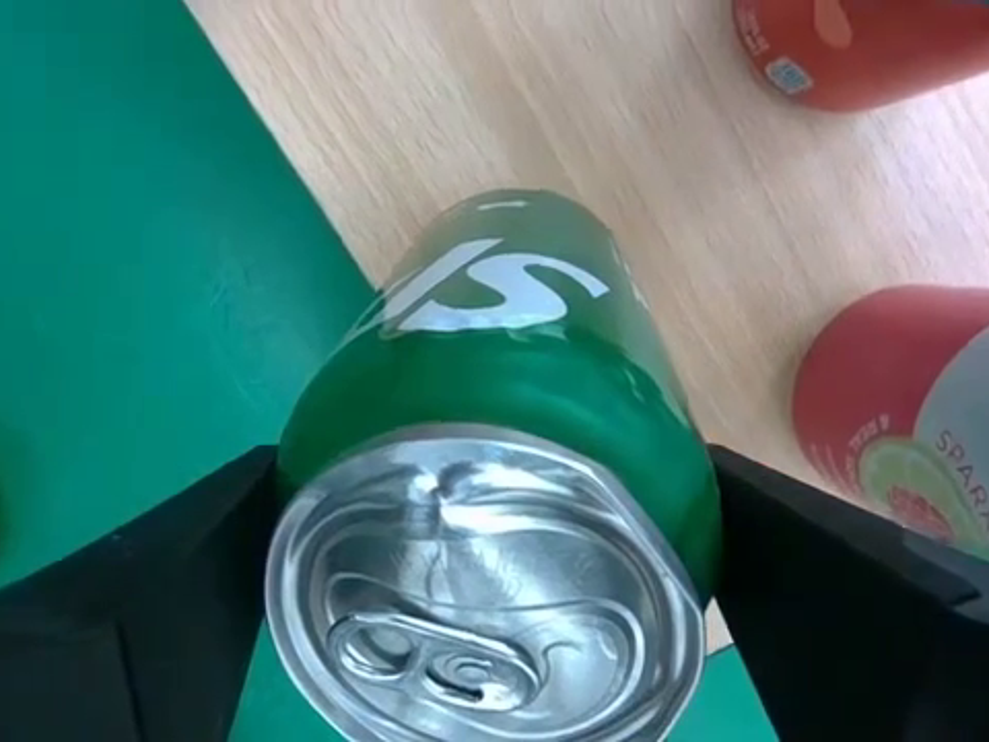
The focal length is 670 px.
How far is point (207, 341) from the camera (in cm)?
24.4
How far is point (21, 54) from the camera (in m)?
0.228
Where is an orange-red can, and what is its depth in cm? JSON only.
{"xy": [849, 54], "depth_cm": 14.8}
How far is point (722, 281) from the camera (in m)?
0.195
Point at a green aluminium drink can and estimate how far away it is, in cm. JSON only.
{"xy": [497, 538], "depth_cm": 7.6}
